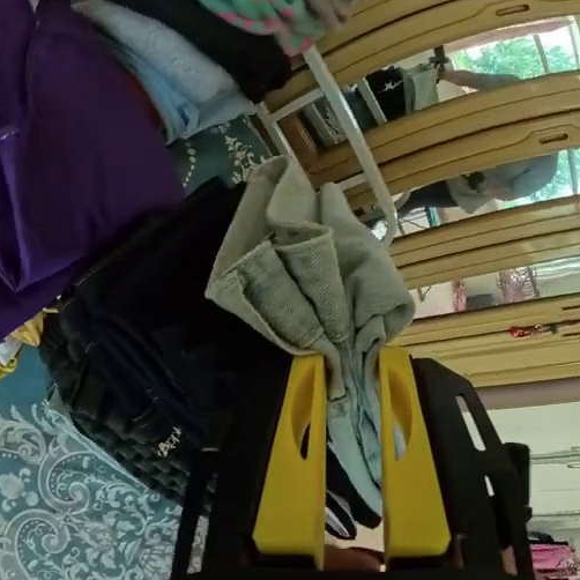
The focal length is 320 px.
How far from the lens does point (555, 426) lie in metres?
1.14

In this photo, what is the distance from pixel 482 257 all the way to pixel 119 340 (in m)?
1.12

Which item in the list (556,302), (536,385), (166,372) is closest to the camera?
(166,372)

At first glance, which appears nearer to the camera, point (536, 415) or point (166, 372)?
point (166, 372)

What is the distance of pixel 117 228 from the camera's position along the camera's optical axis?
297 millimetres

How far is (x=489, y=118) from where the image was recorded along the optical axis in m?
0.76

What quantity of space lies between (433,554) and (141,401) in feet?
0.76

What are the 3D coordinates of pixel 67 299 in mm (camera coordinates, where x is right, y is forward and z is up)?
(-179, 233, 1)

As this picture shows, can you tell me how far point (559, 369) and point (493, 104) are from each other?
112.9 centimetres

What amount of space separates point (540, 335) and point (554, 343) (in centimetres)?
9.0

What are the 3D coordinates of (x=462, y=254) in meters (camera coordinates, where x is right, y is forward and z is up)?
(0.591, 1.035, 0.144)

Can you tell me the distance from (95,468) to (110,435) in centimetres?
19.0

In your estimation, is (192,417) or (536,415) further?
(536,415)

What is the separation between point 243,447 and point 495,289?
4.200 ft

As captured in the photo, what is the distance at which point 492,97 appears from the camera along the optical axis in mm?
721

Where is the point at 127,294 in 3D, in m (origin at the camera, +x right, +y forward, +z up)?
(-0.112, 0.215, 0.001)

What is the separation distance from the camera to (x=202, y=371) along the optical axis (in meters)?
0.20

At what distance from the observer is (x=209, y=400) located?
0.688 ft

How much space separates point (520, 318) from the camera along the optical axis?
1.03m

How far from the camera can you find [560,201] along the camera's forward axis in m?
0.79

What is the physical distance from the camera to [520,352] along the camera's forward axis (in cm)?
111.3

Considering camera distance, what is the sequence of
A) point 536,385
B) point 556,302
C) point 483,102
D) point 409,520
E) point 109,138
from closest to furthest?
point 409,520 < point 109,138 < point 483,102 < point 556,302 < point 536,385
